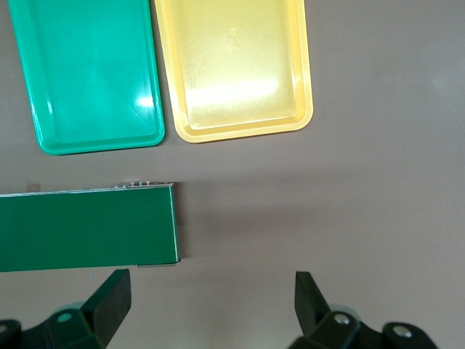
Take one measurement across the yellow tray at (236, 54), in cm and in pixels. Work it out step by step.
Actual size ≈ 26.6 cm
Edge pixels: (166, 72), (308, 59)
Apparent size = sqrt((308 - 166)^2 + (72 - 59)^2) = 143 px
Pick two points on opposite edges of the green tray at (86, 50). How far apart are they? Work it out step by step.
Actual size ≈ 25.0 cm
Edge pixels: (25, 79), (154, 63)
Apparent size = sqrt((154 - 25)^2 + (79 - 63)^2) = 130 px
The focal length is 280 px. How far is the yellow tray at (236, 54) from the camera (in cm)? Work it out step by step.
Distance = focal length * actual size / apparent size = 280 * 26.6 / 143 = 52.1 cm
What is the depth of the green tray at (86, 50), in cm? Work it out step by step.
Distance = focal length * actual size / apparent size = 280 * 25.0 / 130 = 53.8 cm
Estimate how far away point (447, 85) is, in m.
0.545
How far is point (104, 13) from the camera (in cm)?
52.9
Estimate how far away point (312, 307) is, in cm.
11.6
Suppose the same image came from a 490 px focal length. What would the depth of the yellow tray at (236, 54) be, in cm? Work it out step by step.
Distance = focal length * actual size / apparent size = 490 * 26.6 / 143 = 91.1 cm
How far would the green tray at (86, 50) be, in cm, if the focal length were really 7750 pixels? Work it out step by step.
Distance = focal length * actual size / apparent size = 7750 * 25.0 / 130 = 1490.4 cm
